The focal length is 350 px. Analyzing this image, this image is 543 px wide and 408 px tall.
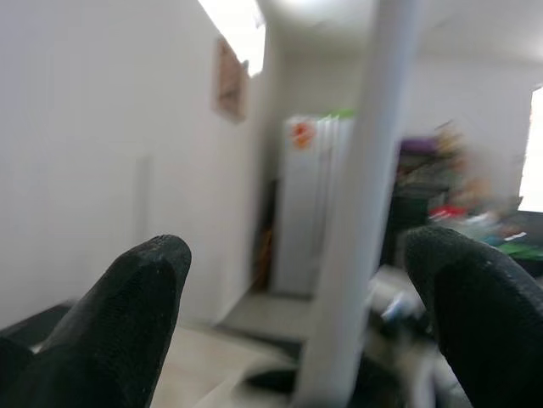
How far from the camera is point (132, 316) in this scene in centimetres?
6.8

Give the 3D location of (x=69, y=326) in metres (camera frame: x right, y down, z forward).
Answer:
(-0.037, 0.022, 0.062)

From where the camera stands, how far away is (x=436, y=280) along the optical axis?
79mm

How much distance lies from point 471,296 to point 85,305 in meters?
0.08

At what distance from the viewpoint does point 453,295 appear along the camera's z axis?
7.4 cm

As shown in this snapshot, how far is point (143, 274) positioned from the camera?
73 mm

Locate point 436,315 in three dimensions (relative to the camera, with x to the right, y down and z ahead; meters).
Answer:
(0.037, 0.026, 0.079)

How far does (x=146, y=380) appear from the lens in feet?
0.22

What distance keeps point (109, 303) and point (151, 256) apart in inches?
0.57

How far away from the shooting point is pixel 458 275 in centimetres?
7.4

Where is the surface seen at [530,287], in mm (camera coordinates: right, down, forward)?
(49, 16, 65)

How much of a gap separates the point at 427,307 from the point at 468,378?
0.73 inches

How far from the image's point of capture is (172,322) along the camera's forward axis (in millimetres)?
85

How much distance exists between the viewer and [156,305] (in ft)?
0.25

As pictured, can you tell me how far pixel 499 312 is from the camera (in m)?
0.07
